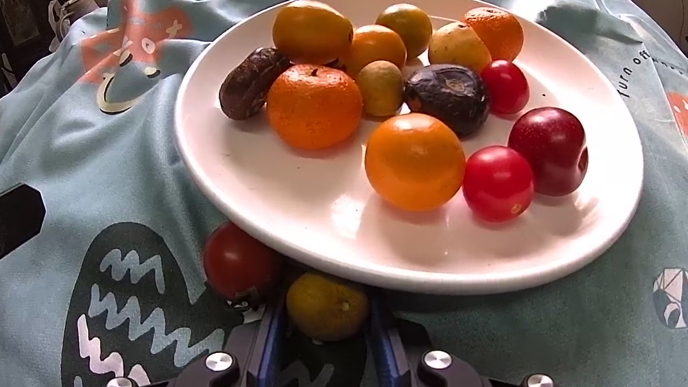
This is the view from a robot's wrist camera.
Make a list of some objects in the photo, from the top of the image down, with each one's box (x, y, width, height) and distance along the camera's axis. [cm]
1. orange fruit: [272, 0, 81, 64], 15.7 cm
2. orange fruit: [463, 6, 61, 56], 17.8 cm
3. orange fruit: [343, 25, 64, 52], 17.3 cm
4. brown date: [219, 48, 72, 72], 15.3 cm
5. red tomato: [481, 60, 49, 56], 16.0 cm
6. orange fruit: [266, 65, 97, 85], 14.3 cm
7. orange fruit: [364, 113, 102, 98], 11.7 cm
8. red tomato: [462, 145, 72, 78], 11.6 cm
9. red tomato: [203, 222, 80, 81], 11.4 cm

